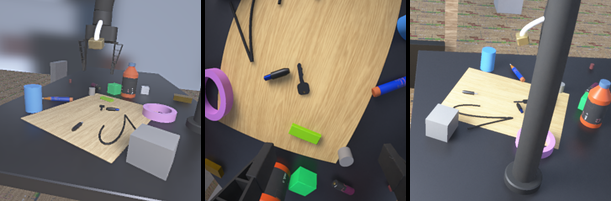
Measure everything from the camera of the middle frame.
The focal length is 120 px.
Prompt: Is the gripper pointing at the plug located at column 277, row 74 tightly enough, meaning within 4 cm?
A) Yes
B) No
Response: B)

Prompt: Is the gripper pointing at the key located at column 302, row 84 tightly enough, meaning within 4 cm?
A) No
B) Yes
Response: A)

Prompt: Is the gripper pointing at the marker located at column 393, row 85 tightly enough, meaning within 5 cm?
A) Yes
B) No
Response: B)

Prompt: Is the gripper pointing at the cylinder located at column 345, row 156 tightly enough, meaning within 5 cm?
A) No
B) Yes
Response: A)

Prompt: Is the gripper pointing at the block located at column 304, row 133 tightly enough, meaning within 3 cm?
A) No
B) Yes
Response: A)

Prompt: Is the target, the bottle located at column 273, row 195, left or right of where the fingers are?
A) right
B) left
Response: B)

